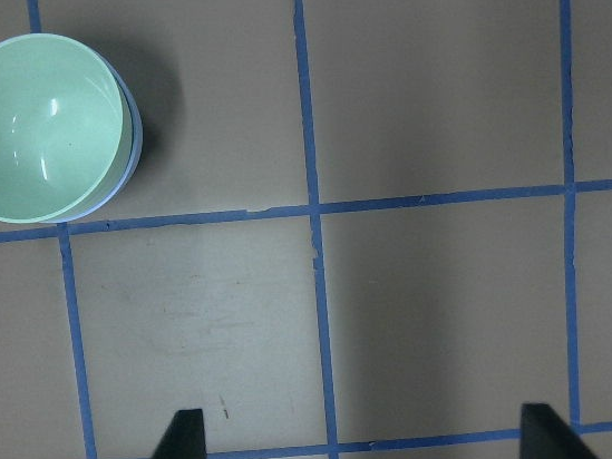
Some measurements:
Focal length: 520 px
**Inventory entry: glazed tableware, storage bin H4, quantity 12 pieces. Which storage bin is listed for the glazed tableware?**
Bin H4

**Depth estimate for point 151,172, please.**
In camera coordinates, point 151,172 has a depth of 487 mm.

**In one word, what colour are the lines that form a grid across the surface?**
Blue

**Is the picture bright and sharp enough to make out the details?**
Yes, the light is fairly even and most of the scene is clear, though the dark shapes at the bottom edge are blurry.

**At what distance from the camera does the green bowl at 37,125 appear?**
Along the camera's viewing axis, the green bowl at 37,125 is 476 mm out.

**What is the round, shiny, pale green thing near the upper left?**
A bowl

